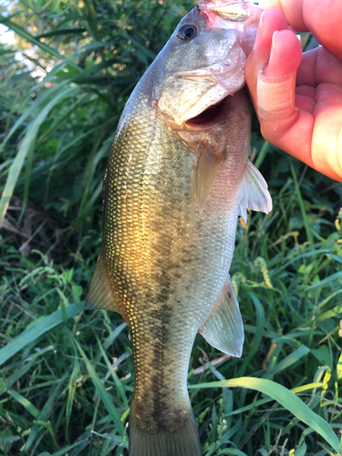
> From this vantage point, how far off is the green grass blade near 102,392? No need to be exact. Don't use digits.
fifteen inches
